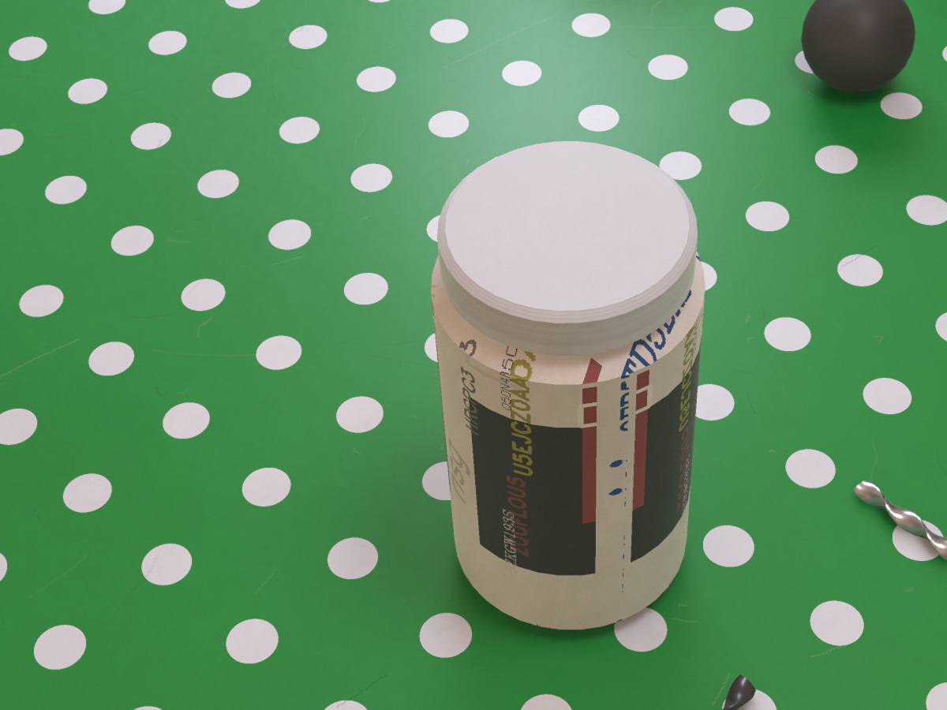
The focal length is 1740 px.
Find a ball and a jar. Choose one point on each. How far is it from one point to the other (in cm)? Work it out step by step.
Ball: at (858, 42), depth ≈ 60.5 cm
Jar: at (569, 379), depth ≈ 40.2 cm
Offset in the image plane ≈ 16.0 cm
Depth offset = 60.5 - 40.2 = 20.3 cm
Total distance = √(offset in the image plane² + depth offset²) = √(16.0² + 20.3²) = 25.8 cm
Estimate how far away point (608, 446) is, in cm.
42.1
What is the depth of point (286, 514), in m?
0.518
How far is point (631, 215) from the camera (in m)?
0.410
